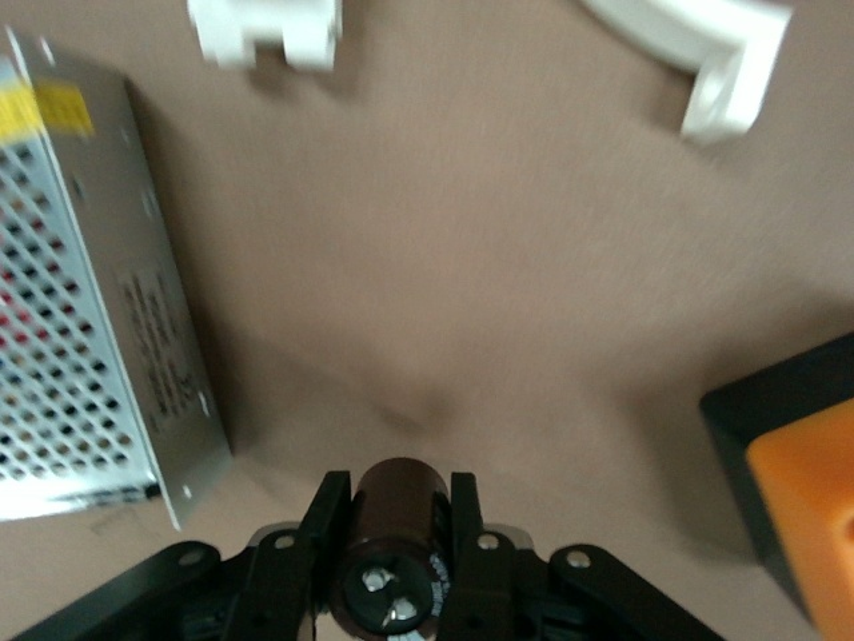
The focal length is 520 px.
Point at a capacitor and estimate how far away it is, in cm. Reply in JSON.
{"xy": [392, 581], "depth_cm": 11.5}
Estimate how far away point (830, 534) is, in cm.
11.6
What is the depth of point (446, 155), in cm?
14.9
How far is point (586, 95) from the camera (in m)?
0.144
